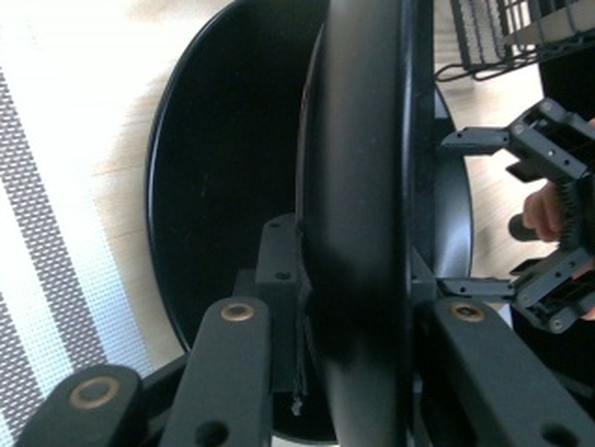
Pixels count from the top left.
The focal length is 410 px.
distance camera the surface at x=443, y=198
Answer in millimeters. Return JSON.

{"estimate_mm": 262}

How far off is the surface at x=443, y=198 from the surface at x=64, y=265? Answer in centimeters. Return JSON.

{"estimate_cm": 21.6}

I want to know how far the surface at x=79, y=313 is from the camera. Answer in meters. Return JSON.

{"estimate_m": 0.146}

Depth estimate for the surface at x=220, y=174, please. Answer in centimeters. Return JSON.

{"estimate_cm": 16.7}

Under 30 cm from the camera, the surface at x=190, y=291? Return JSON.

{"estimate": true}

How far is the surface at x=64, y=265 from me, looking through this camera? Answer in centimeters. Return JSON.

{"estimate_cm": 14.4}

